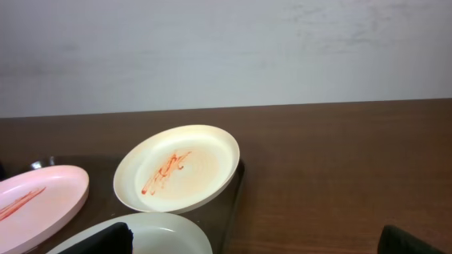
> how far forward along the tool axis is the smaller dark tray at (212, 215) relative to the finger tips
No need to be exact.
About 19 centimetres, forward only.
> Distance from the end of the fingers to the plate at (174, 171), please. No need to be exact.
About 33 centimetres.
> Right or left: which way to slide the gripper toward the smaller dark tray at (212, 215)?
Left, I think.
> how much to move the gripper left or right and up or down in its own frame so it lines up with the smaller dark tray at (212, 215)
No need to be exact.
The gripper should go 5 centimetres to the left and 15 centimetres down.
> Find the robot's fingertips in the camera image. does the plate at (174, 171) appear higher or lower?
In the camera image, the plate at (174, 171) appears higher than the robot's fingertips.
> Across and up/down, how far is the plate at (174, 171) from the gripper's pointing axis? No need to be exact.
To line the gripper up with the plate at (174, 171) in its own frame, it should move 12 centimetres to the left and 14 centimetres down.
